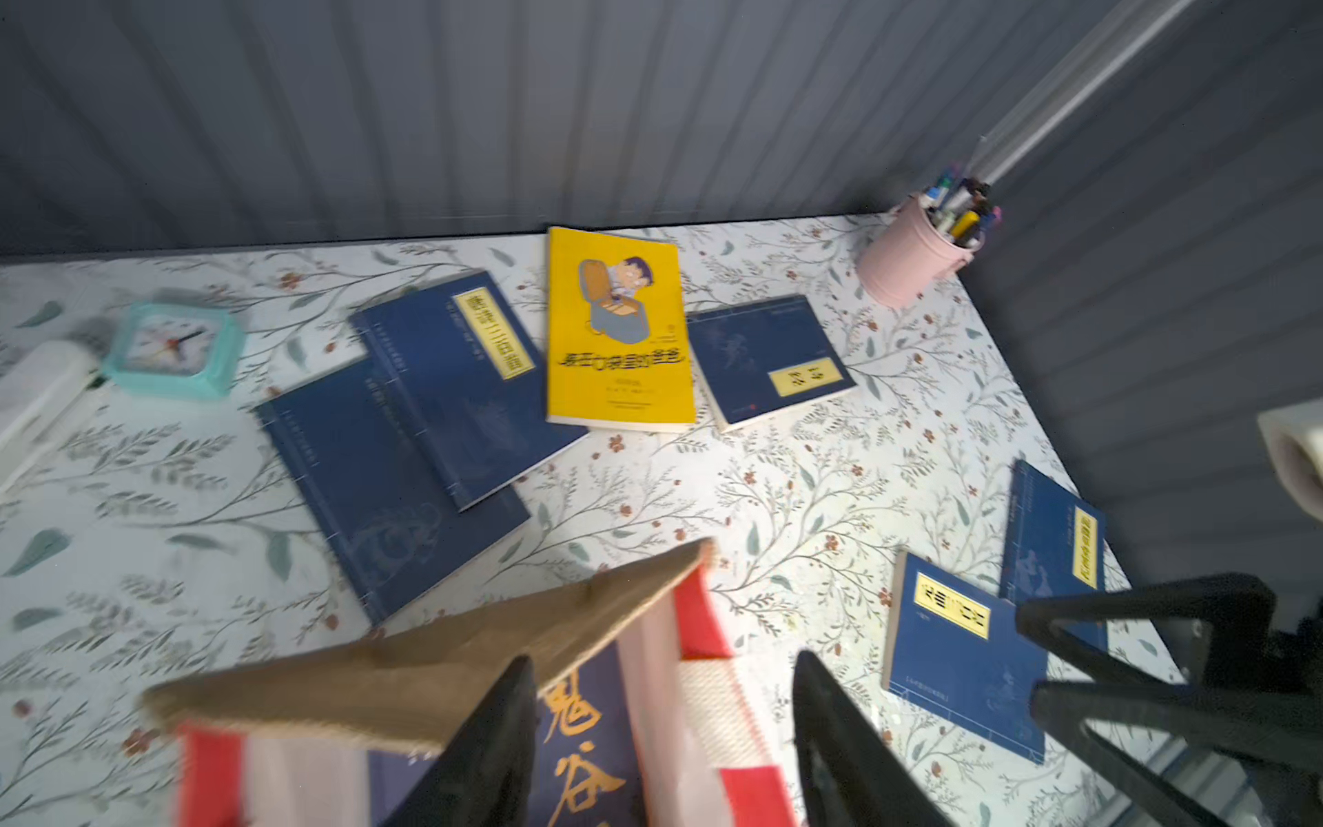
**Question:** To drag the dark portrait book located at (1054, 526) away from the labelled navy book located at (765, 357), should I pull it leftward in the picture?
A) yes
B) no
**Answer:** B)

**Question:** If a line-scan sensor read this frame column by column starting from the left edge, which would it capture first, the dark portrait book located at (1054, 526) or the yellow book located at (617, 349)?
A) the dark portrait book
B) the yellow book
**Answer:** B)

